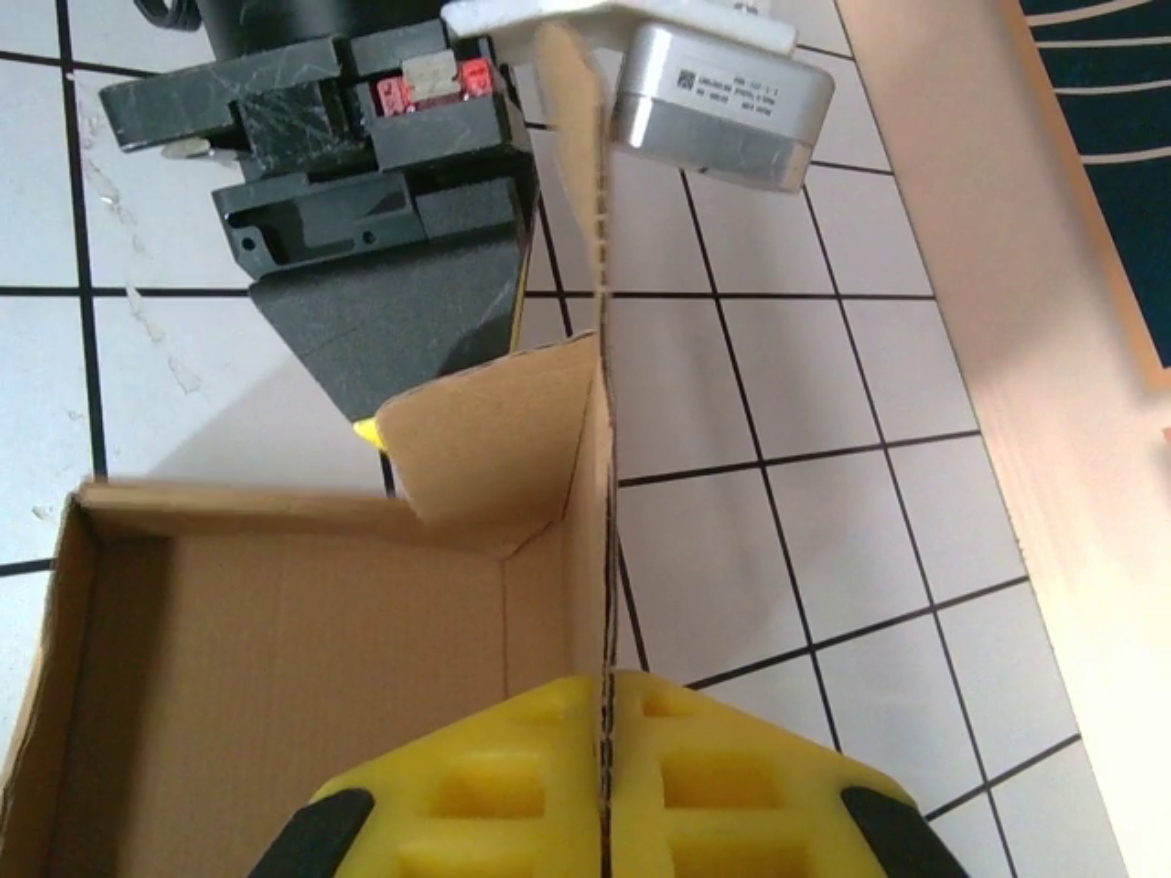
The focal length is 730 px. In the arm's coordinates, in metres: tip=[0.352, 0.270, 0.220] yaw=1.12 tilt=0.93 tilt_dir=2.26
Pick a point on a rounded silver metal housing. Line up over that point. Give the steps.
Rounded silver metal housing: at (659, 143)
Going straight down, the gripper lands at: (327, 714)
Gap right in the image: about 0.021 m
Gap up in the image: about 0.108 m
Image right, in the arm's axes = (cos(yaw), sin(yaw)) = (cos(1.12), sin(1.12)) = (0.436, 0.900)
Image up, in the arm's axes = (-sin(yaw), cos(yaw)) = (-0.900, 0.436)
Move = gap right * image right + gap up * image up = 0.021 * (0.436, 0.900) + 0.108 * (-0.900, 0.436) = (-0.088, 0.066) m
Target = tip + move = (0.352, 0.270) + (-0.088, 0.066) = (0.264, 0.336) m
Length of the move = sqrt((-0.088)^2 + 0.066^2) = 0.110 m
Lined up before the move (within 0.02 m)? 0.110 >= 0.02, so no
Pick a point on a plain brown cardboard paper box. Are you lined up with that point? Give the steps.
Plain brown cardboard paper box: at (275, 677)
Going straight down, the gripper lands at: (327, 714)
Gap right in the image: about -0.019 m
Gap up in the image: about 0.013 m
Image right, in the arm's axes = (cos(yaw), sin(yaw)) = (cos(1.12), sin(1.12)) = (0.436, 0.900)
Image up, in the arm's axes = (-sin(yaw), cos(yaw)) = (-0.900, 0.436)
Move = gap right * image right + gap up * image up = -0.019 * (0.436, 0.900) + 0.013 * (-0.900, 0.436) = (-0.020, -0.011) m
Target = tip + move = (0.352, 0.270) + (-0.020, -0.011) = (0.332, 0.259) m
Length of the move = sqrt((-0.020)^2 + (-0.011)^2) = 0.023 m
Lined up (within 0.02 m)? 0.023 >= 0.02, so no
